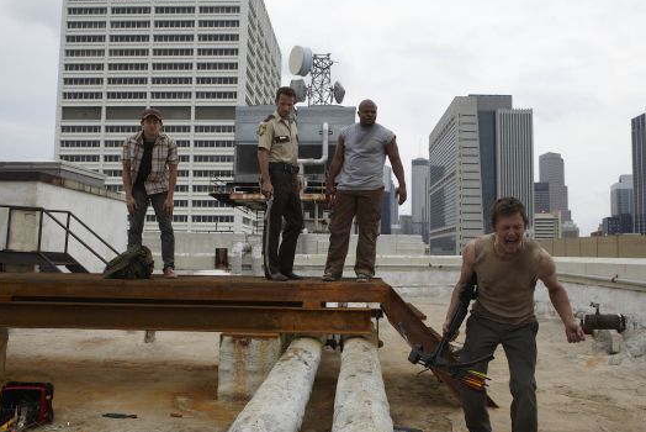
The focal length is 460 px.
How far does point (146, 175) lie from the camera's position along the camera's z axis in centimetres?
533

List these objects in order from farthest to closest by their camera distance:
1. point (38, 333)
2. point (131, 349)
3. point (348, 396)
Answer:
point (38, 333), point (131, 349), point (348, 396)

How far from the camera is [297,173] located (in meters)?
5.06

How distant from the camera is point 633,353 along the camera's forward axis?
6.21 metres

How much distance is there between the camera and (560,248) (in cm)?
2146

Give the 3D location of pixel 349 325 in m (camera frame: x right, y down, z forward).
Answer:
(0.26, 1.06, 4.42)

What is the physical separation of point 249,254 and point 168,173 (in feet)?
41.8

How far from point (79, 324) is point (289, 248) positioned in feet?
7.24

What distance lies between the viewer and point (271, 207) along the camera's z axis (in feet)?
15.8

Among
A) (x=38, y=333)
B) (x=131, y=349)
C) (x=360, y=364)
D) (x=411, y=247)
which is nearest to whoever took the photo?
(x=360, y=364)

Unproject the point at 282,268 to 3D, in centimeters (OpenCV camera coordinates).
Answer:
(-45, 60, 527)

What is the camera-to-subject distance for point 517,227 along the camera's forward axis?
2.90 m

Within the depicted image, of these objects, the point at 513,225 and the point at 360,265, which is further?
the point at 360,265

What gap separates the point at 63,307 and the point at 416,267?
12.4 m

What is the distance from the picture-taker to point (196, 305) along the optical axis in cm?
461

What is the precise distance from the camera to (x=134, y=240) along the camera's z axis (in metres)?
5.48

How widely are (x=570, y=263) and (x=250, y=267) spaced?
11420 millimetres

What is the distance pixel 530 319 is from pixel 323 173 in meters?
33.5

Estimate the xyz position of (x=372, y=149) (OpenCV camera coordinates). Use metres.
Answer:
(0.51, -0.67, 4.63)

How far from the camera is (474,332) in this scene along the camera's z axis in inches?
126

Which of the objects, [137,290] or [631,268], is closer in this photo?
[137,290]

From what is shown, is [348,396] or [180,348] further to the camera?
[180,348]

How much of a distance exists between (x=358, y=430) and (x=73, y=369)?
469 cm
